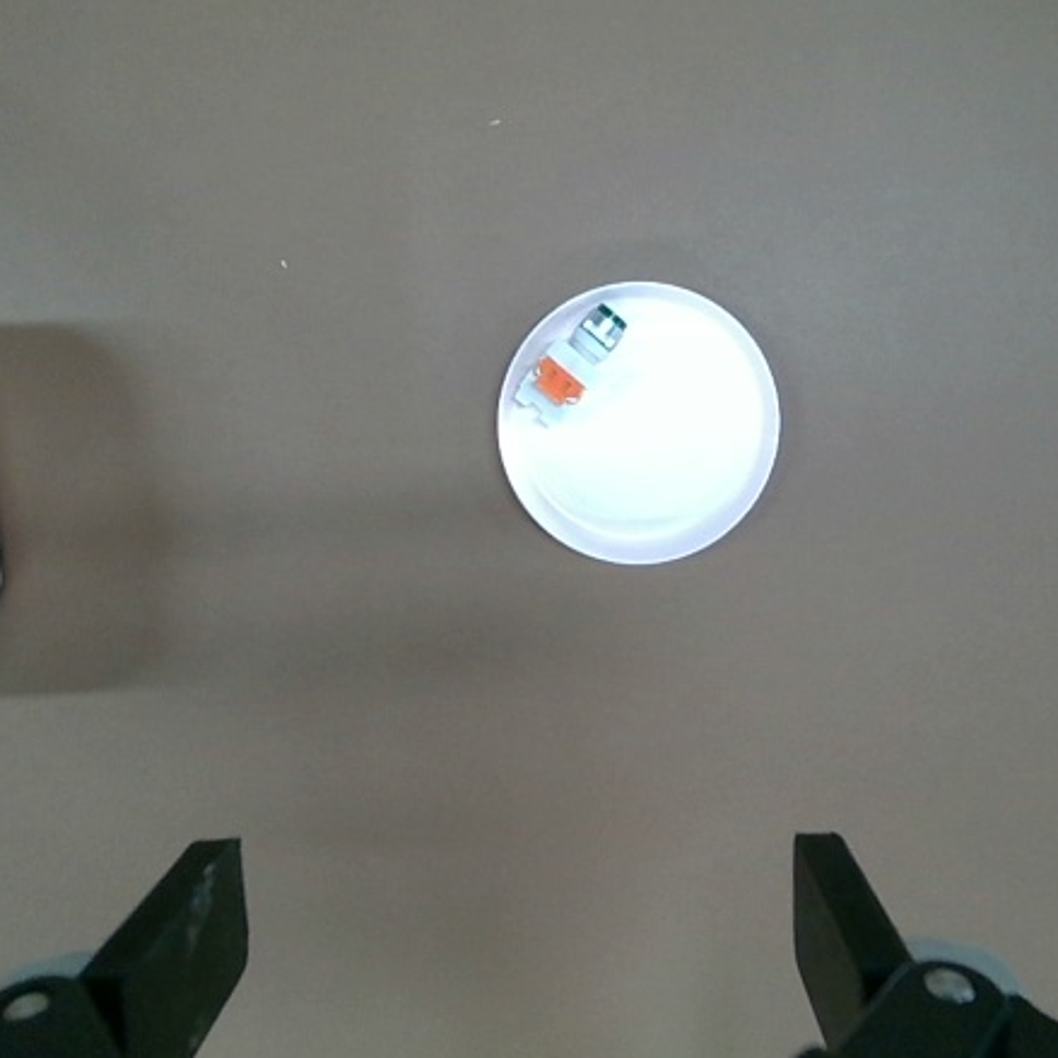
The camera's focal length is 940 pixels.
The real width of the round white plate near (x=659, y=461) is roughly 18.4 cm.
